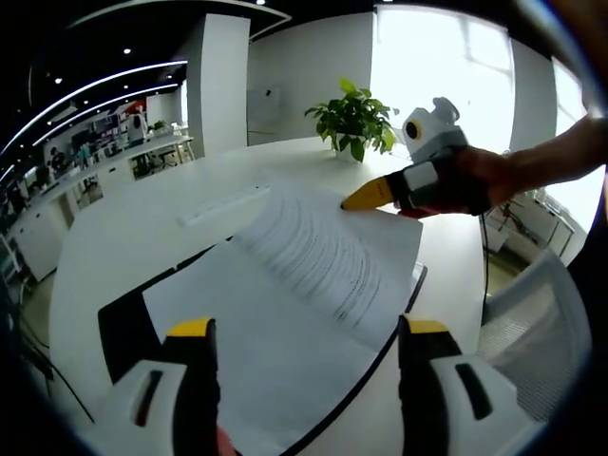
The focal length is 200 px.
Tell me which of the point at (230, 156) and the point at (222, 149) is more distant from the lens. point at (222, 149)
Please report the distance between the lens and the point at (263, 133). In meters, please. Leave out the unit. 3.24
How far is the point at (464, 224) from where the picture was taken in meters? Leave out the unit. 0.45
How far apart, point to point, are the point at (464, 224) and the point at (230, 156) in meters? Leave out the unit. 1.01
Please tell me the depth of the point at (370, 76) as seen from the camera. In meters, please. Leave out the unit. 1.90
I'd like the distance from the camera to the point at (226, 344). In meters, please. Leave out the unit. 0.19
